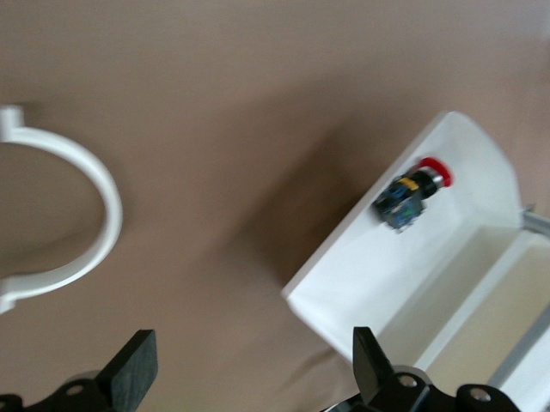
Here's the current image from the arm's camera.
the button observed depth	12 inches
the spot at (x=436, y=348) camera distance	15 inches
